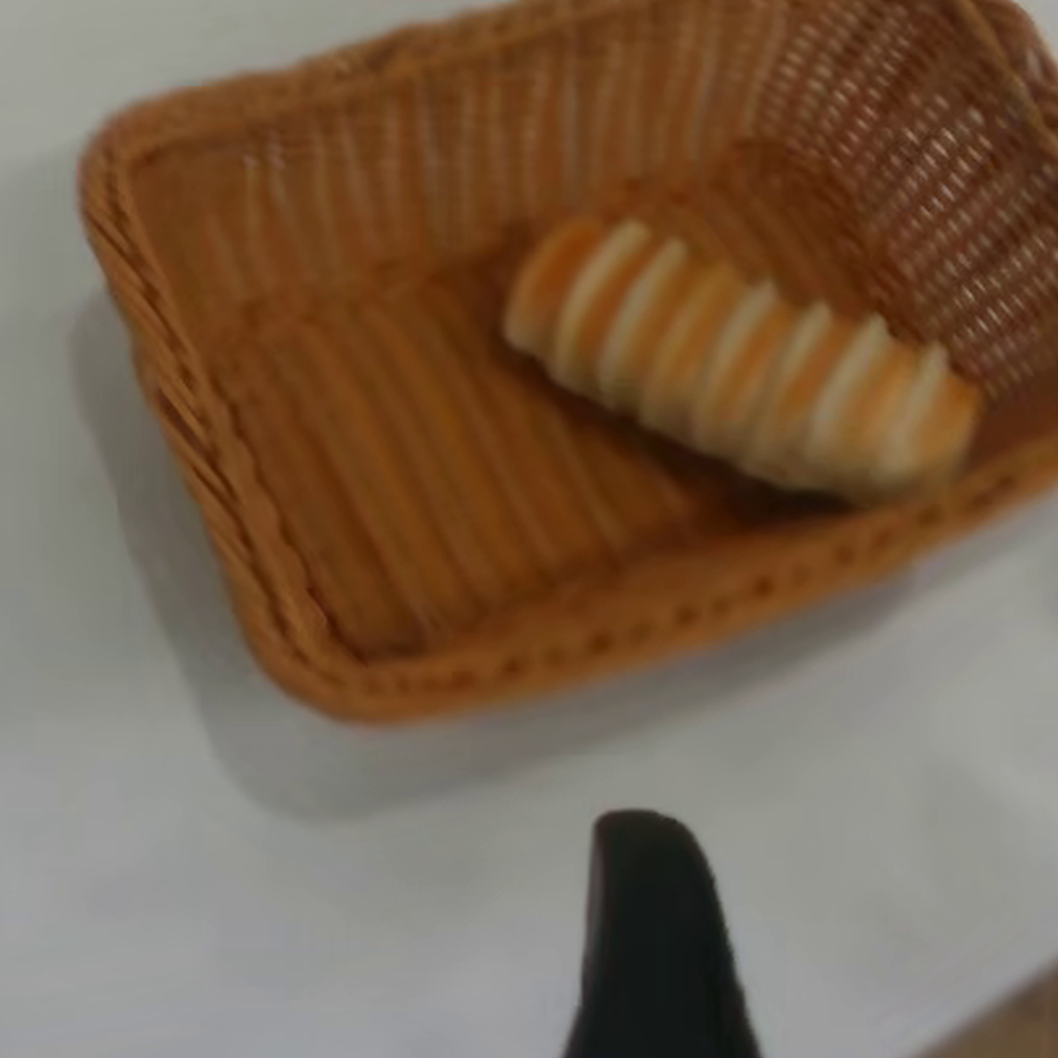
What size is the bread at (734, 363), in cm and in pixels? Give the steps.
Physical span ≈ 14.3 cm
Endpoints: (519, 279), (966, 455)
Span in pixels = √((966 - 519)² + (455 - 279)²) = 480 px
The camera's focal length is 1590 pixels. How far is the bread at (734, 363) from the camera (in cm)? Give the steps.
Depth = focal length × physical span / span in pixels = 1590 × 14.3 / 480 = 47.4 cm
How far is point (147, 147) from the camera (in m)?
0.44
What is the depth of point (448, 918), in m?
0.46
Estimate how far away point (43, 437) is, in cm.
51.2
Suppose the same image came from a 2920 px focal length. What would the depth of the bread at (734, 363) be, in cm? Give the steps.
Depth = focal length × physical span / span in pixels = 2920 × 14.3 / 480 = 87.0 cm
